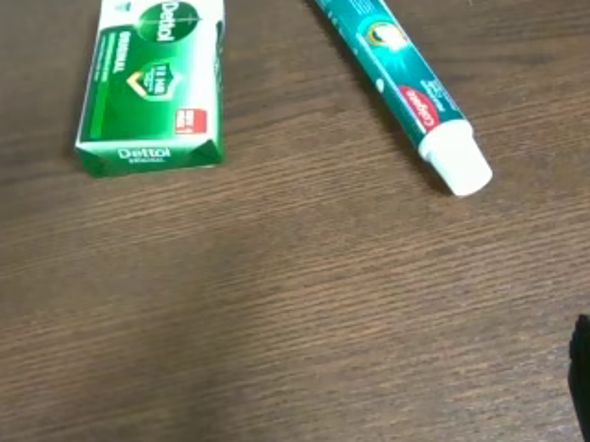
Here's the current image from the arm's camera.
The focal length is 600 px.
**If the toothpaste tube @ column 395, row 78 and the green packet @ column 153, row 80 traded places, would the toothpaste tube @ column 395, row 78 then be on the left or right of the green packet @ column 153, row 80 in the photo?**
left

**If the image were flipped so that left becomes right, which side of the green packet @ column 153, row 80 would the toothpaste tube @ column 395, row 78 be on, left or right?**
left

